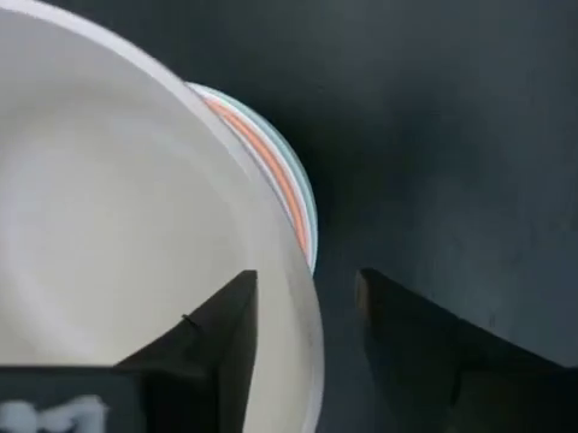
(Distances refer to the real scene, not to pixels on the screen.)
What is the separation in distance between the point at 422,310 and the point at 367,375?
22.9cm

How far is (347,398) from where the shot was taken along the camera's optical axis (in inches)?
11.53

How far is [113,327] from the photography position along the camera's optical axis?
16.6 cm

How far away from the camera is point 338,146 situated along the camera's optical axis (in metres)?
0.243

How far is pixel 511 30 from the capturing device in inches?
8.11

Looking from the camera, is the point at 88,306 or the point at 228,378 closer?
the point at 228,378

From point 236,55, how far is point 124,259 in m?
0.149

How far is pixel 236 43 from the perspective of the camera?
0.786 ft

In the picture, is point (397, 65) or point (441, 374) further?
point (397, 65)

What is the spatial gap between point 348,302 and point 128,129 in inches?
7.45

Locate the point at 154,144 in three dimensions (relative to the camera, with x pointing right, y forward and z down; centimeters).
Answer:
(-5.0, 14.1, -2.6)

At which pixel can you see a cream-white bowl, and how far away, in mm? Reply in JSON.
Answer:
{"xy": [63, 217], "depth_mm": 154}

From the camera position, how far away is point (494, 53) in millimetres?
211

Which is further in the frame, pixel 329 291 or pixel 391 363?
pixel 329 291

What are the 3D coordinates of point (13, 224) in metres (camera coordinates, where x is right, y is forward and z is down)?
(-0.114, 0.154, 0.003)

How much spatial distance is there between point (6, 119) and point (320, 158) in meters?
0.167

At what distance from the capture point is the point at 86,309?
165 millimetres

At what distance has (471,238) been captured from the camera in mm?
240
